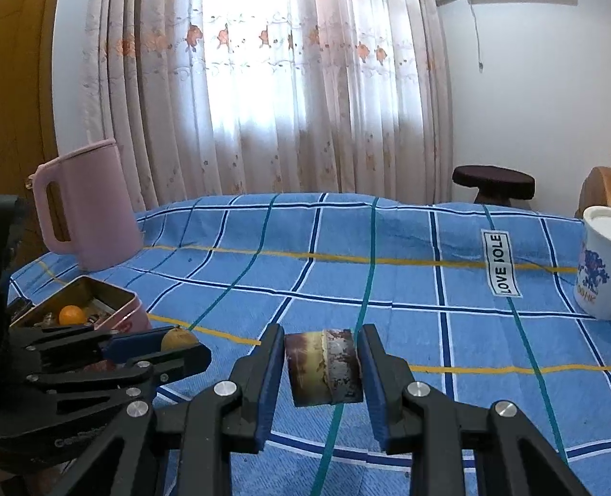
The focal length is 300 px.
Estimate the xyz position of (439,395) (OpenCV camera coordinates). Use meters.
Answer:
(0.037, 0.042, 0.070)

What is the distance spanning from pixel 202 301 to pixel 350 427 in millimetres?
214

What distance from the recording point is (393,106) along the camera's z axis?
5.585ft

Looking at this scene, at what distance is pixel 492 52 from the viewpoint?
1.578m

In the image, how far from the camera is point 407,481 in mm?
116

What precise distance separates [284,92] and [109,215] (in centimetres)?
107.5

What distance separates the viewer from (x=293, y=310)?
28.1 centimetres

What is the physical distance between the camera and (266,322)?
0.873ft

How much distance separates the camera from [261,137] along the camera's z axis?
124.2 centimetres

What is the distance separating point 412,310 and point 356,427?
133 mm

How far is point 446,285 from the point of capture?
0.938ft

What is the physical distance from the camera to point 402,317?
252 millimetres

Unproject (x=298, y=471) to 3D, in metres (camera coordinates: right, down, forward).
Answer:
(-0.006, 0.127, 0.134)

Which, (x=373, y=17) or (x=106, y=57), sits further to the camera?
(x=373, y=17)

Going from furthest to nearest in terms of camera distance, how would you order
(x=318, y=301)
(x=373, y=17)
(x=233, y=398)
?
1. (x=373, y=17)
2. (x=318, y=301)
3. (x=233, y=398)

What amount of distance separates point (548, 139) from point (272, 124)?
1.972m

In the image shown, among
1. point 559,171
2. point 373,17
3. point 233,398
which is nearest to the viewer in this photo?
point 233,398

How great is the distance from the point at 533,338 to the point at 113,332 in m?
0.325

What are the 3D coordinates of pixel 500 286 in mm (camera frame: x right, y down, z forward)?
(213, 41, 271)

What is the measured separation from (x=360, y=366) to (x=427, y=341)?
0.466 ft

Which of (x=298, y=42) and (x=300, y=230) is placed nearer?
(x=300, y=230)

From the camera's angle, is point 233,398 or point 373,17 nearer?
point 233,398

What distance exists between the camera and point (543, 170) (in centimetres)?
163.3
